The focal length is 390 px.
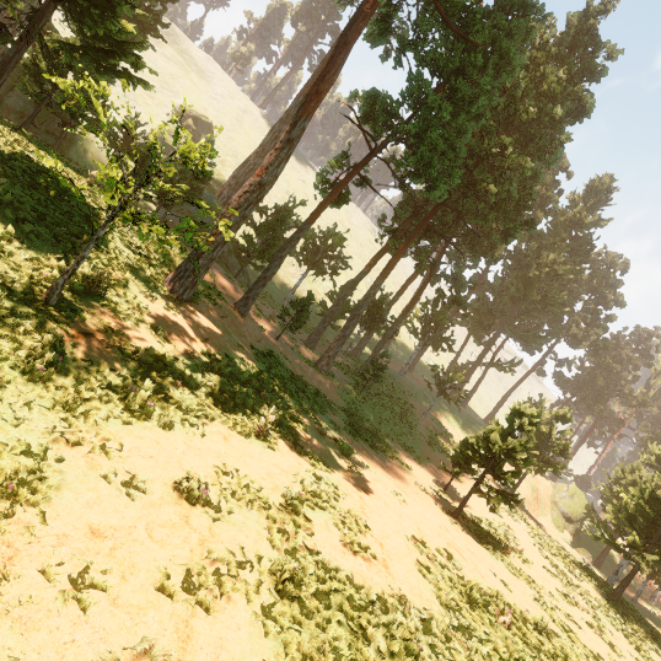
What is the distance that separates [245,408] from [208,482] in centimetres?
452

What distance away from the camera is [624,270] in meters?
54.0

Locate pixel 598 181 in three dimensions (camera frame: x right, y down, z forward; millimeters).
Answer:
(32066, -17923, 45693)

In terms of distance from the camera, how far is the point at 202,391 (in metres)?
11.4

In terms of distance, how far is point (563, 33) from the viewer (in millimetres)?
25336

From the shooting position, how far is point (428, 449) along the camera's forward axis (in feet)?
94.9

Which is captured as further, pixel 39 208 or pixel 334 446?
pixel 334 446

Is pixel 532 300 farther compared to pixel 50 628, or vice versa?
pixel 532 300

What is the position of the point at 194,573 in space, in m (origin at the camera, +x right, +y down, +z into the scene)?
(-1.87, 3.32, 5.64)

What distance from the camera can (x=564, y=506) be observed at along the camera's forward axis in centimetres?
4339

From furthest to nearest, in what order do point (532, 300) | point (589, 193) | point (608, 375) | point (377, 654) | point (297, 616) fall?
point (608, 375) → point (589, 193) → point (532, 300) → point (377, 654) → point (297, 616)

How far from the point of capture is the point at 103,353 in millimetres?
9489

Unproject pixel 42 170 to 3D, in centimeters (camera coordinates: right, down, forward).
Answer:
(-1033, -578, 1388)

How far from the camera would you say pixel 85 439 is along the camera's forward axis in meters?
6.84

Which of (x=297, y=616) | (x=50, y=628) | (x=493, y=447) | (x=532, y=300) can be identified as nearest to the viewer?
(x=50, y=628)

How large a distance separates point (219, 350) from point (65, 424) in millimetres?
7884

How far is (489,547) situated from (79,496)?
55.5 ft

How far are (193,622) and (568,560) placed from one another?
26561mm

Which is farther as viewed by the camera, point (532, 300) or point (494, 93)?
point (532, 300)

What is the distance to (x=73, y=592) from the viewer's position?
14.5ft

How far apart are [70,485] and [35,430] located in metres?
1.34

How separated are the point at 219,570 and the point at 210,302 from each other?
45.0 feet

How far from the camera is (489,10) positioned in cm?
2017
